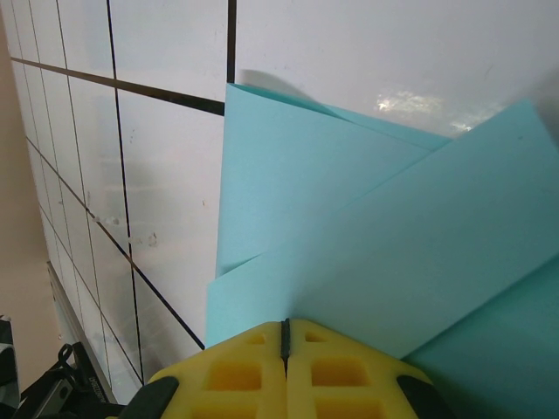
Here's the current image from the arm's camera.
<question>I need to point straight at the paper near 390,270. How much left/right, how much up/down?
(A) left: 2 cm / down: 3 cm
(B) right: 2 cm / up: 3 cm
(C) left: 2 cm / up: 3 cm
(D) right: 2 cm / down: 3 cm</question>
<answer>B</answer>
